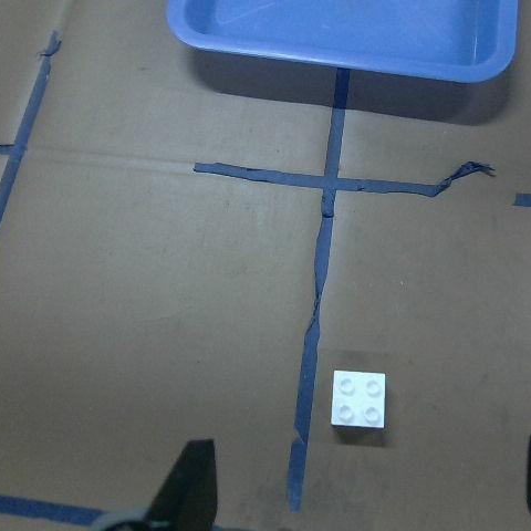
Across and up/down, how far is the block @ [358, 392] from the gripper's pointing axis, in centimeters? right: 0.4 / down: 3.2
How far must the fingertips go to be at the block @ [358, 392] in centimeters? 15.0
